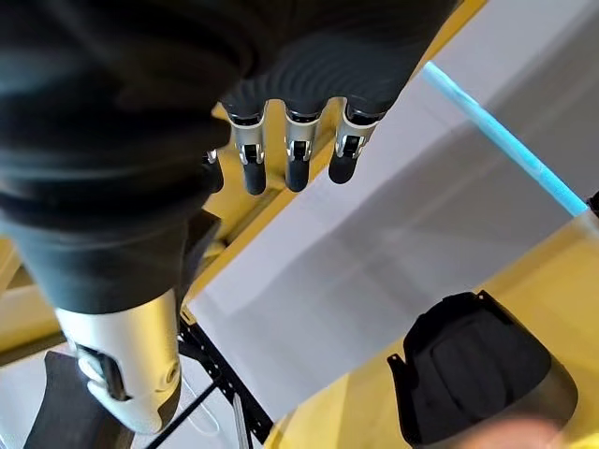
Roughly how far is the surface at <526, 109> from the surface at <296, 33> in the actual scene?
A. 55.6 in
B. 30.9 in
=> B
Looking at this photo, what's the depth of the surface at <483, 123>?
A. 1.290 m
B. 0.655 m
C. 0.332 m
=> B
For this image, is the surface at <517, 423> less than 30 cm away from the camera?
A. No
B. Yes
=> B
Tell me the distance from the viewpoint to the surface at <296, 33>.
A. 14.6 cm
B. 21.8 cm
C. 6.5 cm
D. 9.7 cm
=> C
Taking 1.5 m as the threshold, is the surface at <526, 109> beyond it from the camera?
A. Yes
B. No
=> B
